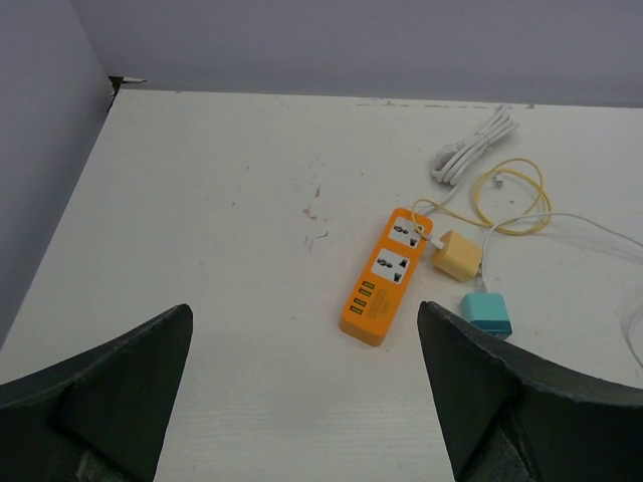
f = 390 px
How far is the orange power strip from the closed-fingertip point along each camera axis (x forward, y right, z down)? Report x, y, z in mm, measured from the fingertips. 242, 54, 33
